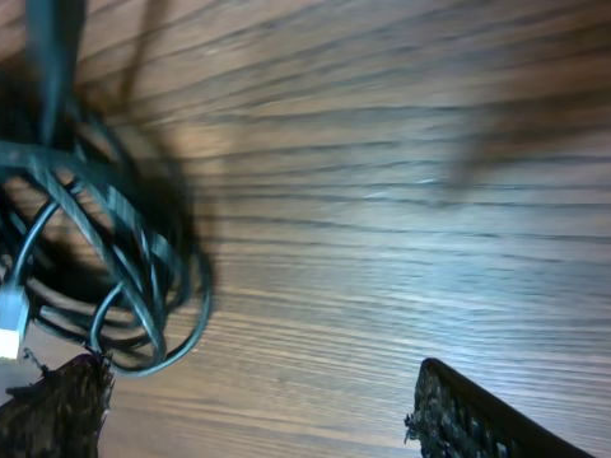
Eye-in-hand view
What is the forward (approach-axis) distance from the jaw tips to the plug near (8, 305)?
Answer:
7.8 centimetres forward.
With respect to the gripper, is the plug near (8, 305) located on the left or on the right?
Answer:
Left for the plug near (8, 305).
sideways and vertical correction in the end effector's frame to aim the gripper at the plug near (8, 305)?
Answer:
You'd move 11.5 centimetres left and 3.6 centimetres down.
